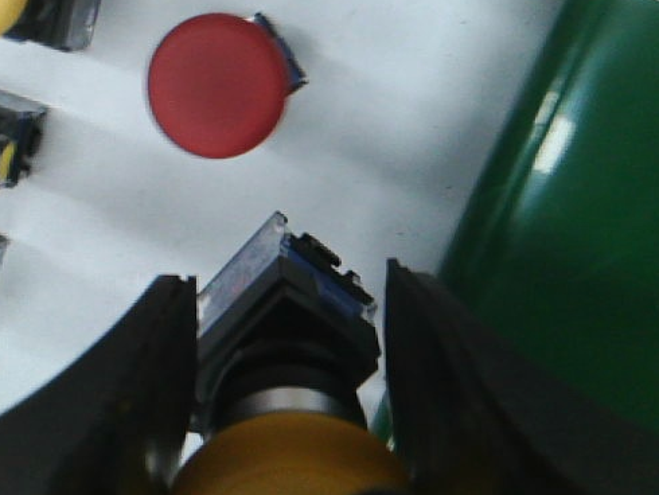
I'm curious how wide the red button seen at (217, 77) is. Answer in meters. 0.038 m
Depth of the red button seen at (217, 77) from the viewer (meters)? 0.173 m
